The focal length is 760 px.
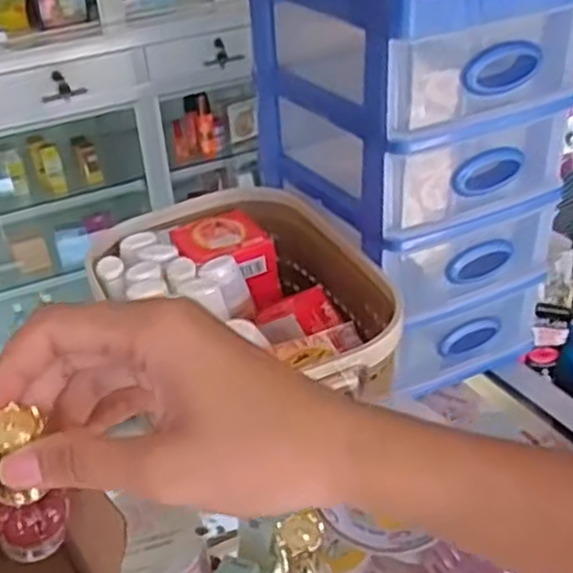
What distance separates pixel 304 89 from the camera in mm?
509

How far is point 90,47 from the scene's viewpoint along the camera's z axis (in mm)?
1698

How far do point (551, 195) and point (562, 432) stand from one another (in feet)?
0.491

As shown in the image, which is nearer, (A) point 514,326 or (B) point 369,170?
(B) point 369,170

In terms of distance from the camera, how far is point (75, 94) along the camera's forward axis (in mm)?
1661

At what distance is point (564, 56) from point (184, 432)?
0.346 m

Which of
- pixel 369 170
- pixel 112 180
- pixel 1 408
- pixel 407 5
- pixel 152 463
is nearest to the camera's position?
pixel 152 463

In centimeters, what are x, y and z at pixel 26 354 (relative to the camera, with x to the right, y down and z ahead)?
(-8.7, 2.3, 25.1)

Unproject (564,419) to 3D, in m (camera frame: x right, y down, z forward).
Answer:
(0.179, 0.088, 0.494)

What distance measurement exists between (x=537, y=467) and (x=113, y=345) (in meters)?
0.146

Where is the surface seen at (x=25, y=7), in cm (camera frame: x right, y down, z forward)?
(-59.2, -61.6, 181.4)

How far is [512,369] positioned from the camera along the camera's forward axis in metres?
0.543

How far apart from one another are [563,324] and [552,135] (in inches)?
9.46

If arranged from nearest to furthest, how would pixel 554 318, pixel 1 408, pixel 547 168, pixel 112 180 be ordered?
1. pixel 1 408
2. pixel 547 168
3. pixel 554 318
4. pixel 112 180

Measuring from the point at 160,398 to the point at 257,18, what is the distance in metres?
0.353

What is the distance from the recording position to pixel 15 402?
0.259 meters

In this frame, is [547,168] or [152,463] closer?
[152,463]

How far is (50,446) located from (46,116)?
1.540 meters

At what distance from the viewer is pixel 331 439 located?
0.766 ft

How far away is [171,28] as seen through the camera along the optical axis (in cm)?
182.1

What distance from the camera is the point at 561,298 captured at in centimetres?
70.6

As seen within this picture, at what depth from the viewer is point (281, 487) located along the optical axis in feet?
0.770

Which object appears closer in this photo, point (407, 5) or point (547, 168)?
point (407, 5)
